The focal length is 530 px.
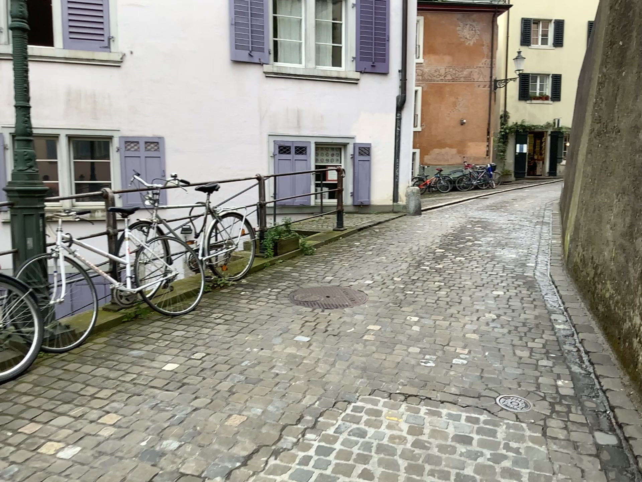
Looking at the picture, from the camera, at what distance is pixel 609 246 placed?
12.1 feet

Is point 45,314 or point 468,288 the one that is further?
point 468,288

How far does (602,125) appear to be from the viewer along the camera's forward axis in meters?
4.09

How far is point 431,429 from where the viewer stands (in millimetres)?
2596

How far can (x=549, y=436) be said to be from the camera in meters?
2.53

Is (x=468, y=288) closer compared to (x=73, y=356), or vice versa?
(x=73, y=356)

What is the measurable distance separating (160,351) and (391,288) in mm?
2278

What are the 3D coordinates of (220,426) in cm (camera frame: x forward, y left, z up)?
(261, 46, -91)

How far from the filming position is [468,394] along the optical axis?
9.66 ft

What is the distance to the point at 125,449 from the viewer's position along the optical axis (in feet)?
7.91

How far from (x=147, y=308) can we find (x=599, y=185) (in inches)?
145

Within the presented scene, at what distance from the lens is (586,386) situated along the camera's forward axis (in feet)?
9.86

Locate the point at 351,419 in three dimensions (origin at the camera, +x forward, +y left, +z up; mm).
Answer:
(2680, -178, -893)

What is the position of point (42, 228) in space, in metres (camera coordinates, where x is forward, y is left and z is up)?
(3.53, 1.80, 0.08)

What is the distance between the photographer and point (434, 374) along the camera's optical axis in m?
3.19

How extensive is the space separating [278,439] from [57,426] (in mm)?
1078

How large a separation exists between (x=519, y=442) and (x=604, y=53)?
3.05 m

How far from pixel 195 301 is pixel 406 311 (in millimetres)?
1765

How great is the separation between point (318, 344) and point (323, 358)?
0.83 ft

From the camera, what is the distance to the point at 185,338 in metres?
3.72
